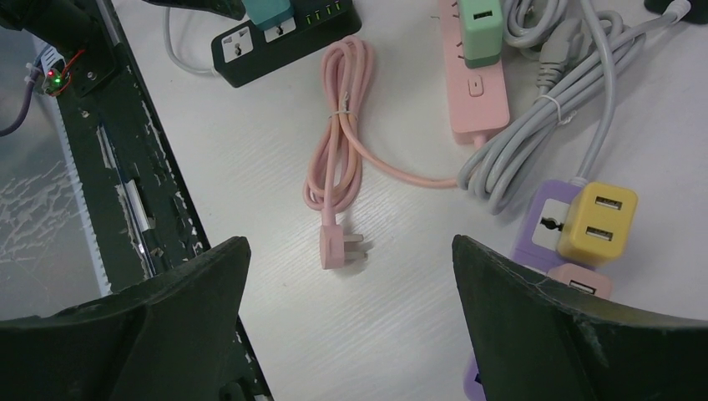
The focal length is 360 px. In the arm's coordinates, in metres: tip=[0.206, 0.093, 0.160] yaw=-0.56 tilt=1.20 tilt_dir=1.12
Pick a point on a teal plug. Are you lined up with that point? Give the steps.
Teal plug: at (480, 17)
Spot straight below the gripper: (403, 275)
Error right in the image ≈ 0.073 m
Error up in the image ≈ 0.170 m
Image right, in the arm's axes = (cos(yaw), sin(yaw)) = (cos(-0.56), sin(-0.56)) = (0.847, -0.531)
Image up, in the arm's axes = (-sin(yaw), cos(yaw)) = (0.531, 0.847)
Move = error right · image right + error up · image up = 0.073 · (0.847, -0.531) + 0.170 · (0.531, 0.847) = (0.152, 0.105) m
Goal = tip + move = (0.206, 0.093) + (0.152, 0.105) = (0.358, 0.198) m
Distance to move = √(0.152² + 0.105²) = 0.185 m
Lined up (within 0.02 m)? 0.185 ≥ 0.02, so no
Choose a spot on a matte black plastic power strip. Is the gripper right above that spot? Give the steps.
Matte black plastic power strip: at (251, 52)
Spot straight below the gripper: (403, 275)
Error right in the image ≈ -0.141 m
Error up in the image ≈ 0.225 m
Image right, in the arm's axes = (cos(yaw), sin(yaw)) = (cos(-0.56), sin(-0.56)) = (0.847, -0.531)
Image up, in the arm's axes = (-sin(yaw), cos(yaw)) = (0.531, 0.847)
Move = error right · image right + error up · image up = -0.141 · (0.847, -0.531) + 0.225 · (0.531, 0.847) = (0.000, 0.265) m
Goal = tip + move = (0.206, 0.093) + (0.000, 0.265) = (0.206, 0.358) m
Distance to move = √(0.000² + 0.265²) = 0.265 m
Lined up (within 0.02 m)? 0.265 ≥ 0.02, so no
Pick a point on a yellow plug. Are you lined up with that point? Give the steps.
Yellow plug: at (603, 206)
Spot straight below the gripper: (403, 275)
Error right in the image ≈ 0.121 m
Error up in the image ≈ 0.027 m
Image right, in the arm's axes = (cos(yaw), sin(yaw)) = (cos(-0.56), sin(-0.56)) = (0.847, -0.531)
Image up, in the arm's axes = (-sin(yaw), cos(yaw)) = (0.531, 0.847)
Move = error right · image right + error up · image up = 0.121 · (0.847, -0.531) + 0.027 · (0.531, 0.847) = (0.117, -0.041) m
Goal = tip + move = (0.206, 0.093) + (0.117, -0.041) = (0.323, 0.052) m
Distance to move = √(0.117² + (-0.041)²) = 0.124 m
Lined up (within 0.02 m)? 0.124 ≥ 0.02, so no
